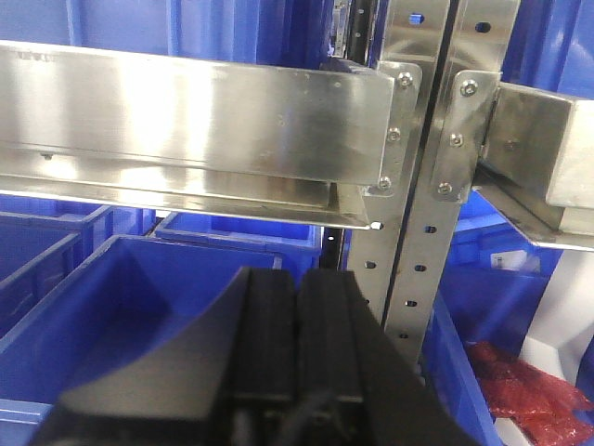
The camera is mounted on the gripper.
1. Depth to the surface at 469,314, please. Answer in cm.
98.6 centimetres from the camera.
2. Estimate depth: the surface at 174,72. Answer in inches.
The surface at 174,72 sits about 11.0 inches away.
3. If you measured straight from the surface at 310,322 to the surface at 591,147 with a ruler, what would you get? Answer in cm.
Roughly 27.9 centimetres in a straight line.
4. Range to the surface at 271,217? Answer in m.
I'd say 0.312 metres.
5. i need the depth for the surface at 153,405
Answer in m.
That's 0.063 metres.
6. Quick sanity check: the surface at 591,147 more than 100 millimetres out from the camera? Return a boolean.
True
